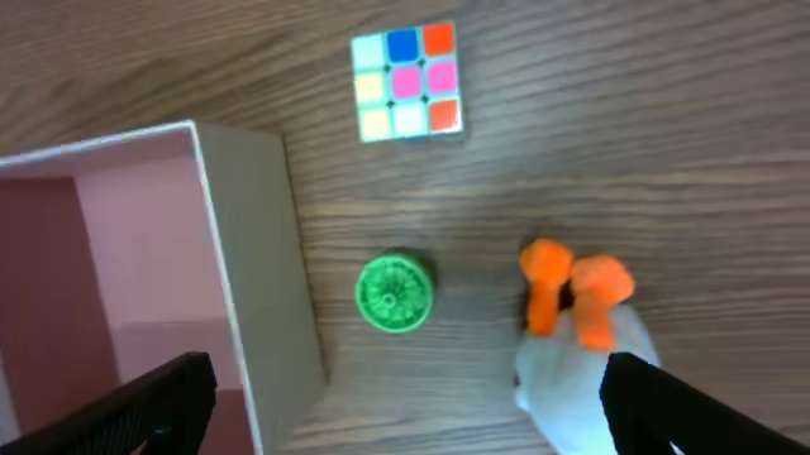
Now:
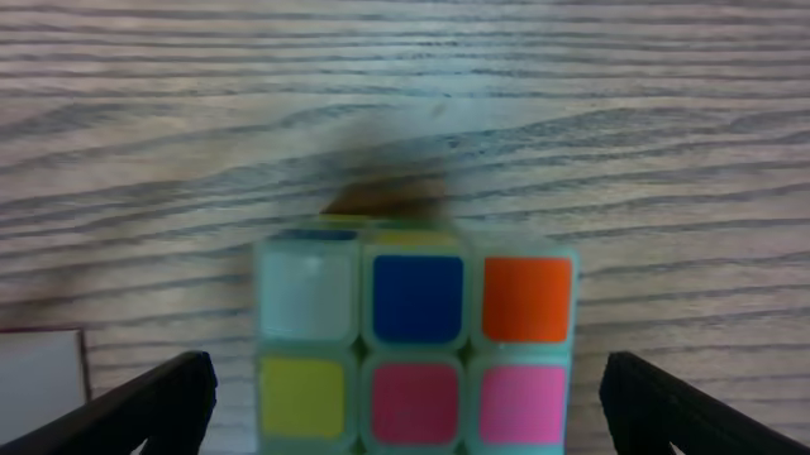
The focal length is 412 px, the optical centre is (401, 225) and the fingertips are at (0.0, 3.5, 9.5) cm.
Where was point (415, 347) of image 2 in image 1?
[404, 63]
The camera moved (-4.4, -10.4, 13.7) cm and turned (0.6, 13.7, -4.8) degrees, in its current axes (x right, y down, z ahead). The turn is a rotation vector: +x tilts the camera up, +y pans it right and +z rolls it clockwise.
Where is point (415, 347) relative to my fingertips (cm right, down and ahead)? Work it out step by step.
In image 1: (404, 63)
Lens distortion: small
Without the rotation = (404, 63) rotated by (-0.6, -13.7, 4.8) degrees = (318, 61)
Disparity in y = 61 − 347 = -286 px
Pixels from centre = 61 − 225 = -164 px
Depth = (focal length × move down − pixels from centre × move ahead) ÷ disparity = (412 × (-10.4) − (-164) × 13.7) ÷ (-286) = (-4284.8 − (-2246.8)) ÷ (-286) = -2038 ÷ (-286) = 7.1 cm
Right of the camera = (x − centre x) × depth ÷ focal length = (415 − 401) × 7.1 ÷ 412 = 0.2 cm
Down from the camera = (y − centre y) × depth ÷ focal length = (347 − 225) × 7.1 ÷ 412 = 2.1 cm
From the fingertips = (right, down, depth) − fingertips = (0.2, 2.1, 7.1) − (0.0, 3.5, 9.5) = (0.2, -1.4, -2.4) cm
Would the fingertips close on that exact spot? no
